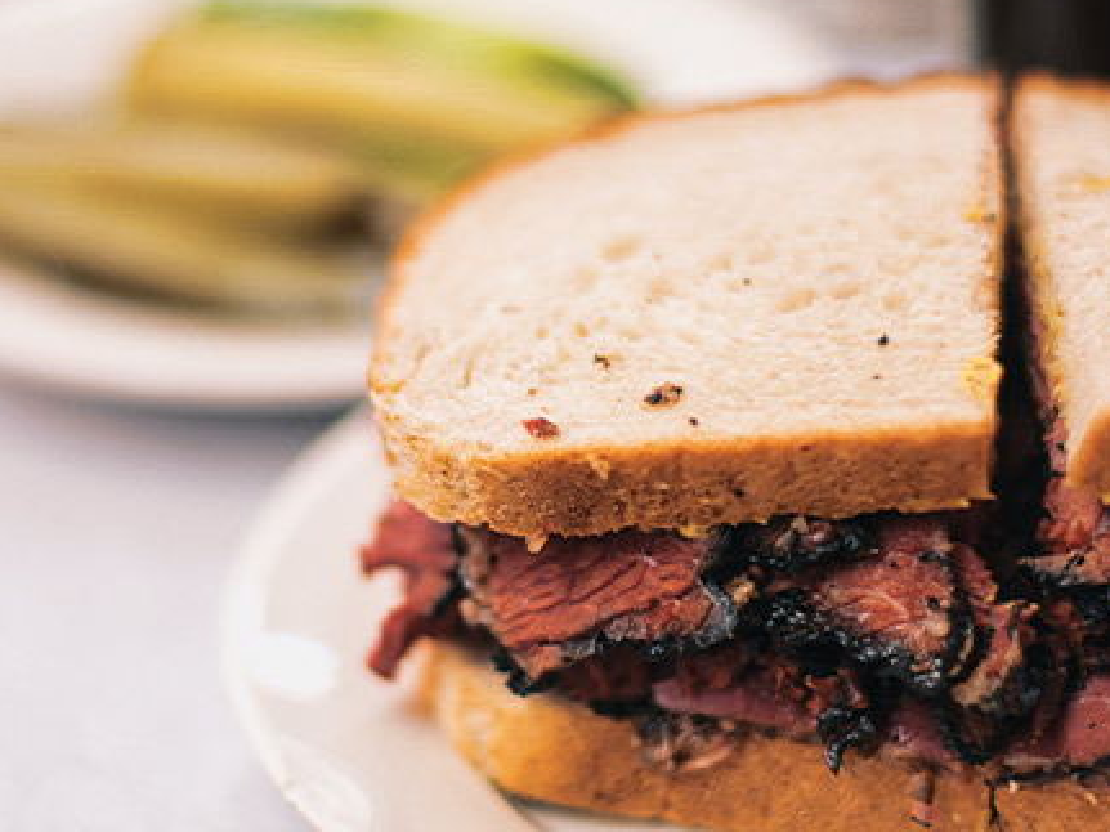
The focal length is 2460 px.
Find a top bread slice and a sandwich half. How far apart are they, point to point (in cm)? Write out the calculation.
Top bread slice: at (709, 318), depth ≈ 28.6 cm
Sandwich half: at (714, 464), depth ≈ 26.1 cm
Difference across the image ≈ 1.8 cm
Depth difference = 28.6 - 26.1 = 2.5 cm
Distance = √(difference across the image² + depth difference²) = √(1.8² + 2.5²) = 3.1 cm
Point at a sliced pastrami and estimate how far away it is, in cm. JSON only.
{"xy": [591, 593], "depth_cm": 26.9}
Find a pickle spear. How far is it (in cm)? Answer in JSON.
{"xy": [109, 225], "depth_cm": 40.0}
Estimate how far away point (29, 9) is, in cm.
48.6
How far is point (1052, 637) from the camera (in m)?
0.26
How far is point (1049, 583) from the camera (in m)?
0.26
